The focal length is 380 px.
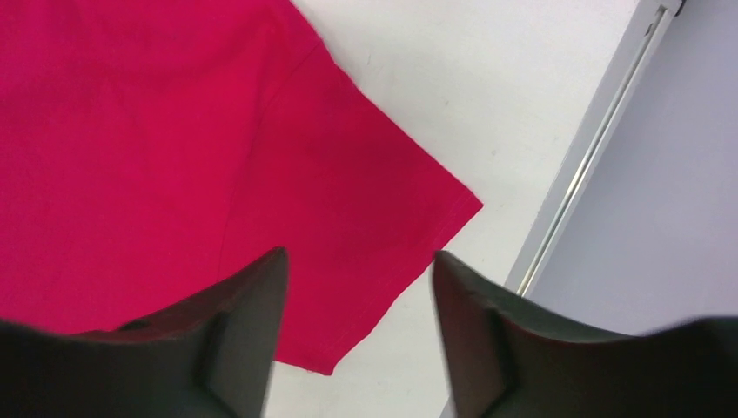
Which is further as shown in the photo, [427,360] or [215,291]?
[427,360]

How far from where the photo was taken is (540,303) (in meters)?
0.38

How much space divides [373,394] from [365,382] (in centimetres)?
1.8

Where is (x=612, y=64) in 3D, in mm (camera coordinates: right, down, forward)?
(190, -111, 288)

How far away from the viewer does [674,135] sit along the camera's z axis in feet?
1.00

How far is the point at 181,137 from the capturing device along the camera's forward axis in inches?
8.42

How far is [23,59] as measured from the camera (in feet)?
0.59

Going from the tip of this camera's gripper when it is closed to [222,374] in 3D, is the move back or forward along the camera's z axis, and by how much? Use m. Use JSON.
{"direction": "back", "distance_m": 0.072}

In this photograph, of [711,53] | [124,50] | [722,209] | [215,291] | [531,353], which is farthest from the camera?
[711,53]

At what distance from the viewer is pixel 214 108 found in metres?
0.21

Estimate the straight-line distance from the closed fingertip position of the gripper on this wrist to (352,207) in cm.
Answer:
11.4

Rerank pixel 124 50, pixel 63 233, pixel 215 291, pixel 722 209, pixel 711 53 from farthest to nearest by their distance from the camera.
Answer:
1. pixel 711 53
2. pixel 722 209
3. pixel 63 233
4. pixel 124 50
5. pixel 215 291

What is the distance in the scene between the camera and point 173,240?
0.23 metres

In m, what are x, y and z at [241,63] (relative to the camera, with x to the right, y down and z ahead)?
(-0.069, -0.081, 0.208)

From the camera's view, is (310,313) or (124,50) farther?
(310,313)

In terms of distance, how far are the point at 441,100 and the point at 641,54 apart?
19.3 centimetres

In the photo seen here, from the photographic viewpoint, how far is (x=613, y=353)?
0.04 meters

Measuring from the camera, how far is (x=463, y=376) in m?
0.10

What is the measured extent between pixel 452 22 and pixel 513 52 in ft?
0.17

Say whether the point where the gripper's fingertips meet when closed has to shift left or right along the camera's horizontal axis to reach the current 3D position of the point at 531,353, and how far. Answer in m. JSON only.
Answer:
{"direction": "right", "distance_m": 0.029}

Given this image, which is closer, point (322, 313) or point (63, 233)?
point (63, 233)

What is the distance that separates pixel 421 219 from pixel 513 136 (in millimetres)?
92

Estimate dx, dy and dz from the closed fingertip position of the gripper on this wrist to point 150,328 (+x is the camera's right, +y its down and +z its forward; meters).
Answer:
(-0.036, 0.003, -0.082)

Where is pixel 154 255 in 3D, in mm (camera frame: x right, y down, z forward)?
(-132, 29, 234)

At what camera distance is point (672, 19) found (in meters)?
0.30

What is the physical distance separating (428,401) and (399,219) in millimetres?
200

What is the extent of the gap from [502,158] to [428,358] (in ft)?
0.61
